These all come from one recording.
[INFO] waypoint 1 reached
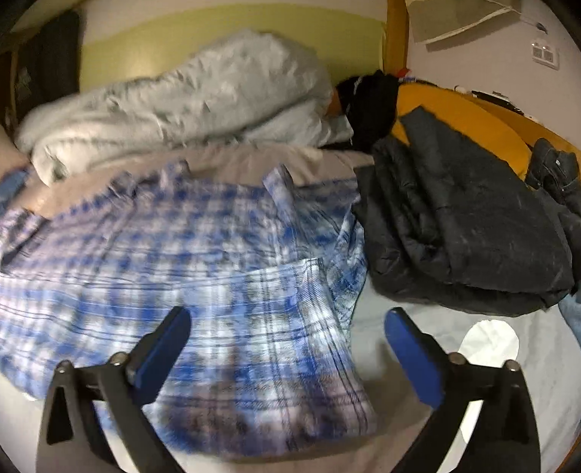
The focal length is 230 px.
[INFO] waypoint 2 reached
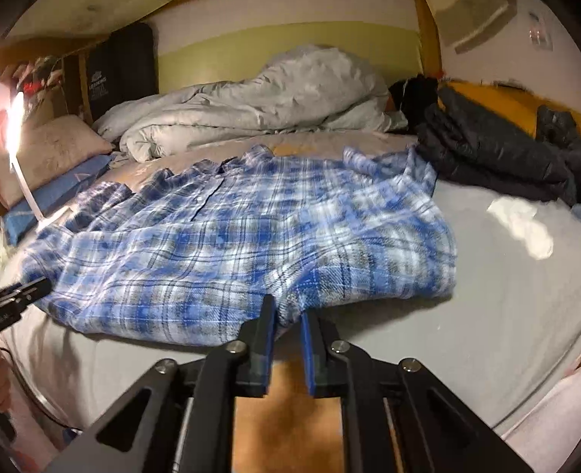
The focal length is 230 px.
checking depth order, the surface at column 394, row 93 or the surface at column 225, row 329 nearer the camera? I'd say the surface at column 225, row 329.
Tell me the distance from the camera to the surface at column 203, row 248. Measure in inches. Its depth is about 8.6 inches.
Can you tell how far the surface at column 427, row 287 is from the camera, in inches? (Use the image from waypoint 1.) Roughly 6.6 inches from the viewpoint.
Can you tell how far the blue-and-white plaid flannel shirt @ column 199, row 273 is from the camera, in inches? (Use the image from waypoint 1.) The depth is 8.5 inches.
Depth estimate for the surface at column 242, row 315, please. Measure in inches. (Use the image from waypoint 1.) The depth is 7.2 inches.
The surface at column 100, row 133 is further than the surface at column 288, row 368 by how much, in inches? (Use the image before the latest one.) The surface at column 100, row 133 is 12.1 inches farther back.
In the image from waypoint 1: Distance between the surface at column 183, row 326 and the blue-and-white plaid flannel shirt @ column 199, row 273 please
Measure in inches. Around 5.0 inches, point to point.
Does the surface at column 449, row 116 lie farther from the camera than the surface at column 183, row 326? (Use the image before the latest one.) Yes
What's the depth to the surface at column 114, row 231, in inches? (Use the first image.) Looks like 10.7 inches.
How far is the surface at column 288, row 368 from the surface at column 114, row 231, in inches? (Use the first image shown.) Just about 12.0 inches.
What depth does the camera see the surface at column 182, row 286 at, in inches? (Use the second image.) 6.1 inches, roughly.
